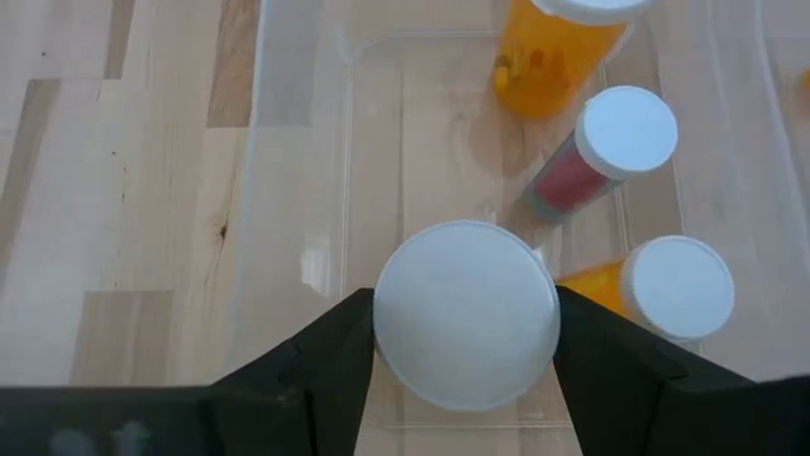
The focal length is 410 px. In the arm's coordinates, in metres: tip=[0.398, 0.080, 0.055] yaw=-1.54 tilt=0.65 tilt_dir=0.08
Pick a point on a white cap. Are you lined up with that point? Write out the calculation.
White cap: pixel (465, 293)
Spot straight below the gripper: (446, 299)
Gap right in the picture ~ 0.004 m
Gap up in the picture ~ 0.000 m
Picture right, in the arm's axes = (cos(yaw), sin(yaw)) = (cos(-1.54), sin(-1.54)) = (0.031, -1.000)
Picture up, in the arm's axes = (-sin(yaw), cos(yaw)) = (1.000, 0.031)
Move = gap right * picture right + gap up * picture up = 0.004 * (0.031, -1.000) + 0.000 * (1.000, 0.031) = (0.000, -0.004) m
Target = tip + move = (0.398, 0.080) + (0.000, -0.004) = (0.398, 0.076) m
Length of the move = sqrt(0.000**2 + (-0.004)**2) = 0.004 m
Lined up (within 0.02 m)? 0.004 < 0.02, so yes
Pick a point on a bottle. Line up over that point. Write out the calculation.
Bottle: pixel (620, 145)
Spot straight below the gripper: (446, 299)
Gap right in the picture ~ 0.048 m
Gap up in the picture ~ 0.041 m
Picture right, in the arm's axes = (cos(yaw), sin(yaw)) = (cos(-1.54), sin(-1.54)) = (0.031, -1.000)
Picture up, in the arm's axes = (-sin(yaw), cos(yaw)) = (1.000, 0.031)
Move = gap right * picture right + gap up * picture up = 0.048 * (0.031, -1.000) + 0.041 * (1.000, 0.031) = (0.042, -0.047) m
Target = tip + move = (0.398, 0.080) + (0.042, -0.047) = (0.440, 0.033) m
Length of the move = sqrt(0.042**2 + (-0.047)**2) = 0.063 m
Lined up before the move (within 0.02 m)? 0.063 >= 0.02, so no
